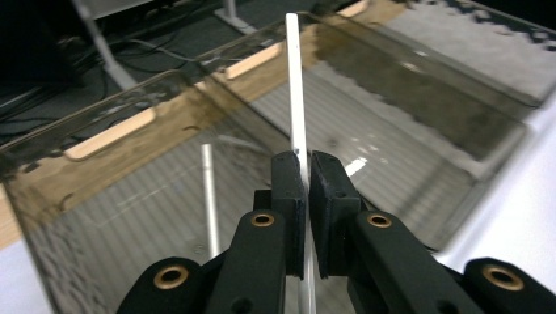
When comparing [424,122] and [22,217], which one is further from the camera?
[424,122]

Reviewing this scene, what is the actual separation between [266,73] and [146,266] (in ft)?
0.806

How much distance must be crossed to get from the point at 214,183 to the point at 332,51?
22.2 centimetres

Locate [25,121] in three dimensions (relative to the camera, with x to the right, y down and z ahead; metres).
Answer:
(-1.102, -0.158, 1.233)

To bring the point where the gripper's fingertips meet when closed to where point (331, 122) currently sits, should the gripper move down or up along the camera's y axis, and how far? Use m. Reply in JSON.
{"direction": "up", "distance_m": 0.048}

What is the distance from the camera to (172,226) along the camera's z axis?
0.822 ft

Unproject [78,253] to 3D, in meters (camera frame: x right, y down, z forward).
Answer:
(-0.161, 0.077, 0.227)

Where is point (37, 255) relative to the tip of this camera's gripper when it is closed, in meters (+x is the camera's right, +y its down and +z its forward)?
(-0.146, 0.048, 0.046)

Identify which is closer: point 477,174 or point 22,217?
point 22,217

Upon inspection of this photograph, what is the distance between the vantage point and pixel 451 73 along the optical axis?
0.898 ft

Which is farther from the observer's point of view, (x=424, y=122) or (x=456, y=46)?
(x=456, y=46)

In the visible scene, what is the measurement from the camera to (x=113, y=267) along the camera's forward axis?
0.231 m

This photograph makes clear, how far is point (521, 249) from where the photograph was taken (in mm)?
245

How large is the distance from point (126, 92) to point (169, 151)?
7.5 centimetres

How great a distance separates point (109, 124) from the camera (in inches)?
10.04

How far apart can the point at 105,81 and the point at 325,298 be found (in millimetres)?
1537

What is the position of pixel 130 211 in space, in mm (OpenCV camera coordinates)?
(-135, 50, 259)

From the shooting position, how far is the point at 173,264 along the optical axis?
0.192 feet

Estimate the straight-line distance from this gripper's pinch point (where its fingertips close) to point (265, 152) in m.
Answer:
0.108

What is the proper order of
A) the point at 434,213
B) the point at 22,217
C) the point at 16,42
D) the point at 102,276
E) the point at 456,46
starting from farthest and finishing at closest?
the point at 16,42, the point at 456,46, the point at 434,213, the point at 102,276, the point at 22,217

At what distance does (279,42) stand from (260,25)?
5.011 ft

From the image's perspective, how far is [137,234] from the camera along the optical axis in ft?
0.809

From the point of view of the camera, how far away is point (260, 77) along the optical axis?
34.8cm

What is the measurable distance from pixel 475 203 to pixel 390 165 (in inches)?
3.32

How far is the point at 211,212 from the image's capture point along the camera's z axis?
0.259 meters

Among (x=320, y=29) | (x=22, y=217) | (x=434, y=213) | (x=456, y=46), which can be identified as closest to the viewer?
(x=22, y=217)

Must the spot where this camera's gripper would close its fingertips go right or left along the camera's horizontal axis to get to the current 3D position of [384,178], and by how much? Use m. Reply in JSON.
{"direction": "right", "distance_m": 0.097}
